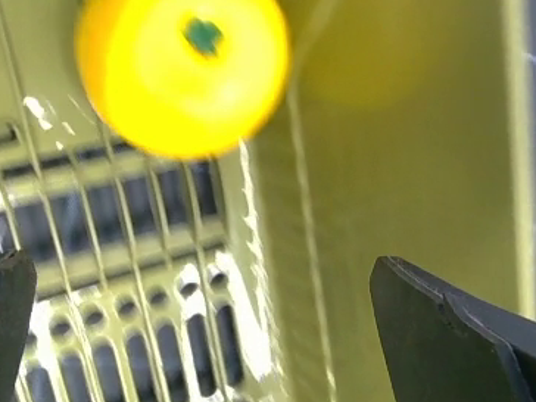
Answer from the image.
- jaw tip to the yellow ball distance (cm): 8.1
